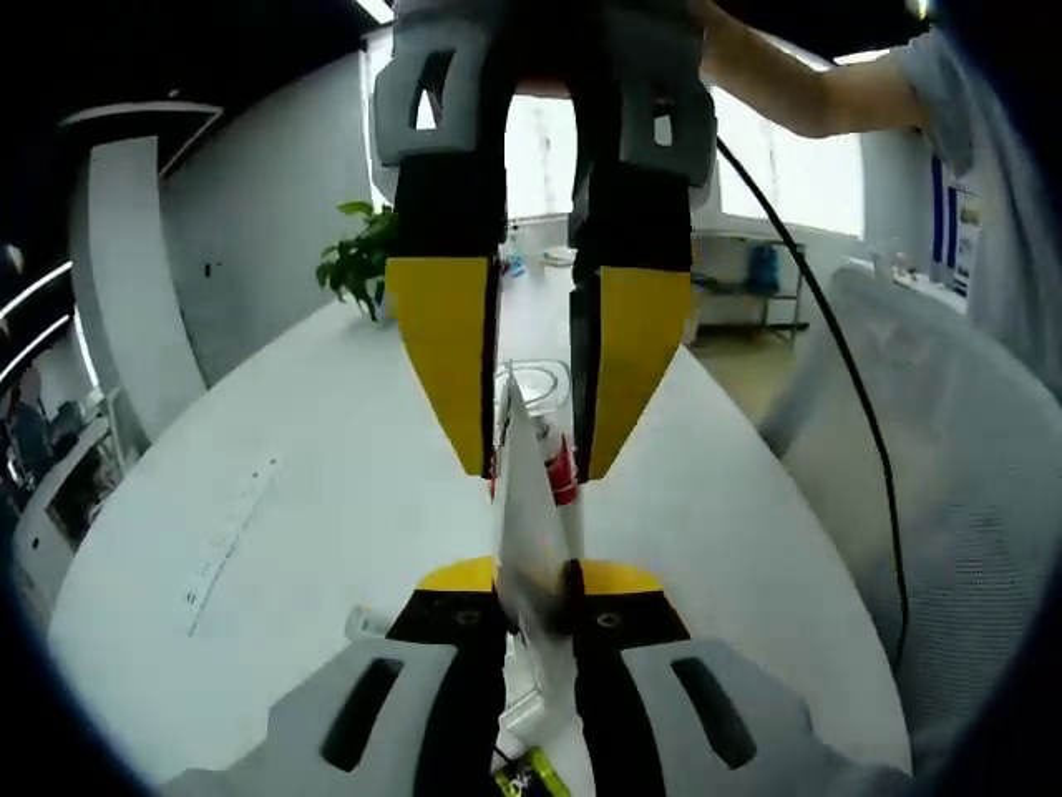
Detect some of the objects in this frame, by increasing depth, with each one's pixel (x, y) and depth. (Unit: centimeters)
1. green potted plant: [354, 266]; 75.3 cm
2. metal shelf: [712, 286]; 224.1 cm

